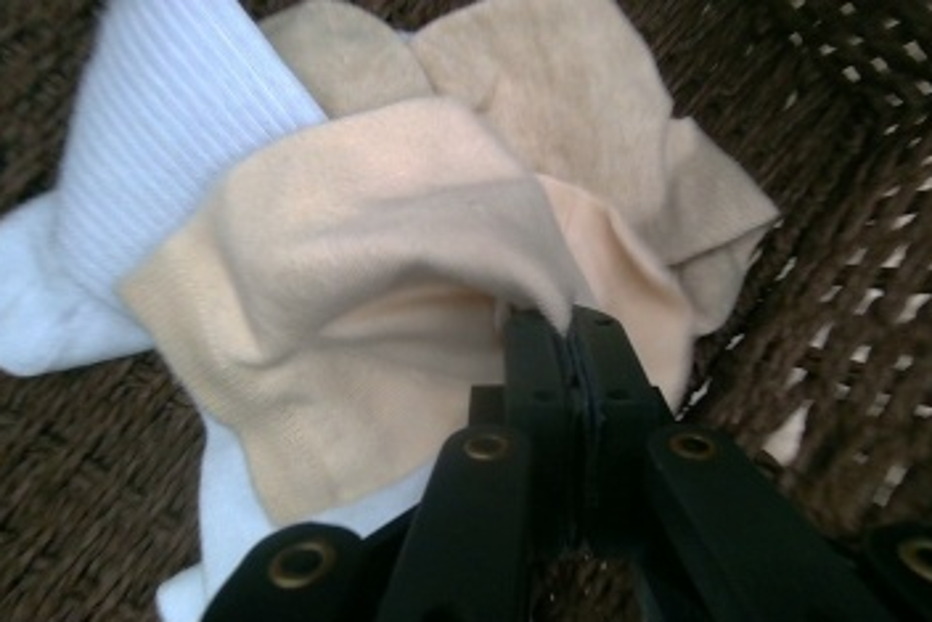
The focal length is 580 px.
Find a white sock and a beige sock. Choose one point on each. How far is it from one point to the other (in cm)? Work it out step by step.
White sock: pixel (191, 96), depth ≈ 12.2 cm
Beige sock: pixel (313, 300), depth ≈ 11.4 cm
Gap across the image ≈ 5.3 cm
Depth gap = 12.2 - 11.4 = 0.8 cm
Straight-line distance = √(gap across the image² + depth gap²) = √(5.3² + 0.8²) = 5.4 cm
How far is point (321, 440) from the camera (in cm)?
13.6
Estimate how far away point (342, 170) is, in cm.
10.7
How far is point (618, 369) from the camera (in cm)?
8.8
